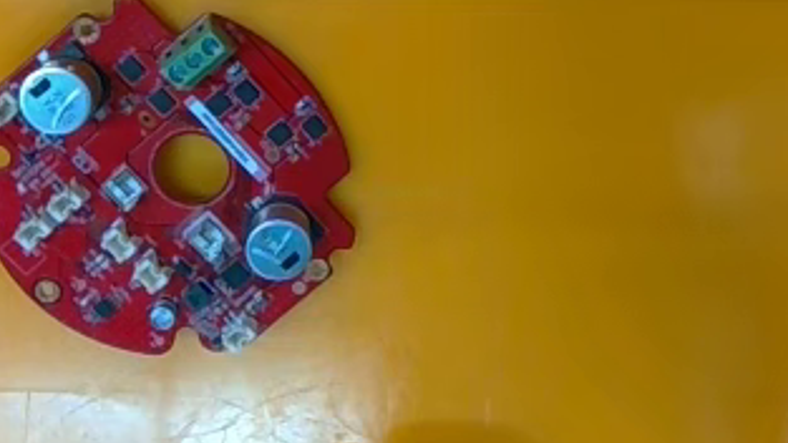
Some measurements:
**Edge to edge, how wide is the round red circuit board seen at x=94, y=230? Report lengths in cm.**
9.1

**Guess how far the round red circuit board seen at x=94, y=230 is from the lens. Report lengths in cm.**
25.2

